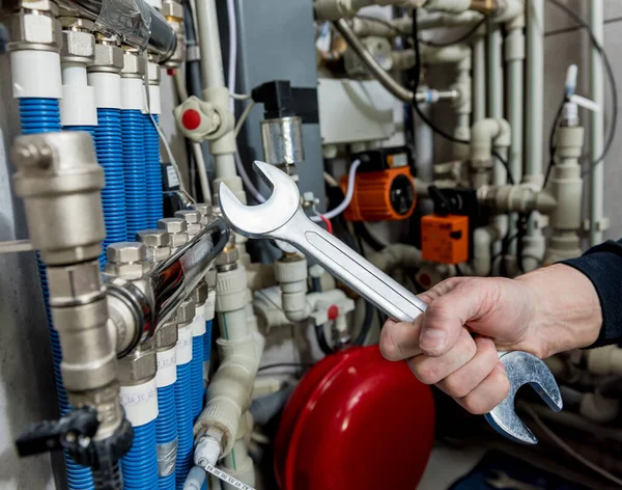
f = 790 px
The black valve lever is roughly 2.0 cm across.
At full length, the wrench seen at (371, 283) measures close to 32.4 cm.
